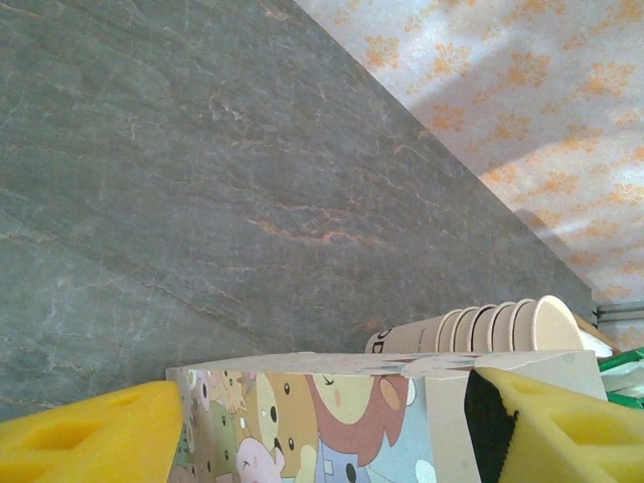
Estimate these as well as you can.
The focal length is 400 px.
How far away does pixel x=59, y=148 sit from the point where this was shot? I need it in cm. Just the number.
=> 31.4
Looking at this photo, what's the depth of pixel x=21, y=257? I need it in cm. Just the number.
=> 28.3
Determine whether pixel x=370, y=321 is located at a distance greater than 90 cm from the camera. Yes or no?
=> No.
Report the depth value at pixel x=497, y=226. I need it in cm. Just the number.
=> 67.9
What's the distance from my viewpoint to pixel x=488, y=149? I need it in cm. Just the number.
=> 62.8
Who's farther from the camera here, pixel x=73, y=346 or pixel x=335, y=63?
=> pixel x=335, y=63
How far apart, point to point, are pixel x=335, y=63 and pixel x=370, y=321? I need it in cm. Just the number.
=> 34.6
